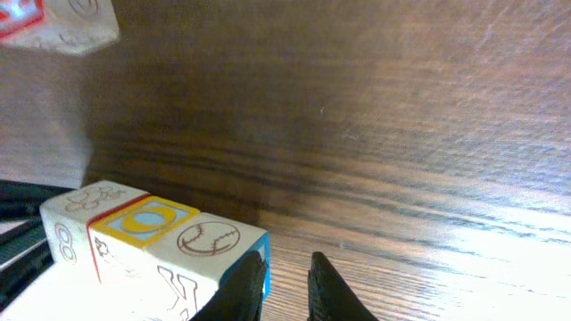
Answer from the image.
Q: Estimate, in the real 3D scene, the distance from the spot at (445,230) to the red-faced cube @ (53,21). [cm] Round it.
A: 16 centimeters
Q: Could you work out the distance between the spot at (305,129) and the spot at (532,94) in cm? Round it.
A: 7 centimeters
Q: i need the depth for the red-faced cube @ (53,21)
[cm] Round it.
A: 10 centimeters
Q: How far would I have to move to get from the spot at (517,205) to the spot at (563,89) in a straight line in cm? Round it.
A: 4 centimeters
Q: Range to the spot at (532,94) in cm? Round it.
A: 9 centimeters
Q: I'd like the distance from the camera to the spot at (72,52). [cm] Round it.
A: 13 centimeters
